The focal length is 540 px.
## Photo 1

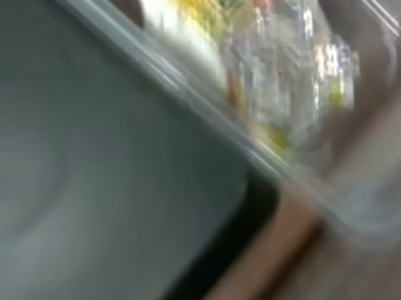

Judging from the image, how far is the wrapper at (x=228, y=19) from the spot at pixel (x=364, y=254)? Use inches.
about 6 inches
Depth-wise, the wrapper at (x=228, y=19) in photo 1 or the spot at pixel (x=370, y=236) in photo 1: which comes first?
the spot at pixel (x=370, y=236) in photo 1
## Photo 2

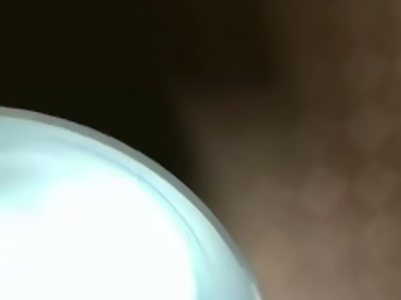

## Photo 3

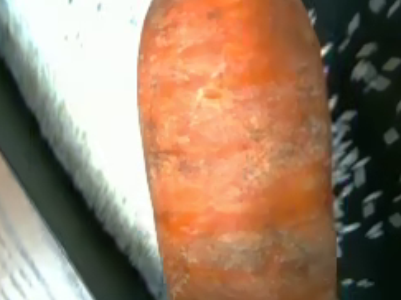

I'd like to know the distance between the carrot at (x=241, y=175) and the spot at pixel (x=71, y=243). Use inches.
about 6 inches
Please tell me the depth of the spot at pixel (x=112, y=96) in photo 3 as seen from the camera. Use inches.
about 9 inches
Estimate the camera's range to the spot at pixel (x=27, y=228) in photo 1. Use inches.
about 12 inches
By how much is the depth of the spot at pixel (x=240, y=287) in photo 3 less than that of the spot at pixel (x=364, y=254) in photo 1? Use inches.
10 inches
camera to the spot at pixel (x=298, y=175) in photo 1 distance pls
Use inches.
about 9 inches
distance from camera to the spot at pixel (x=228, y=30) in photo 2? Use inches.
about 6 inches
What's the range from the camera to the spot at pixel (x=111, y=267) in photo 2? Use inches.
about 6 inches
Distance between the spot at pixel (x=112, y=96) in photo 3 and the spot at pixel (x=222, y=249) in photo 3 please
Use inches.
about 6 inches
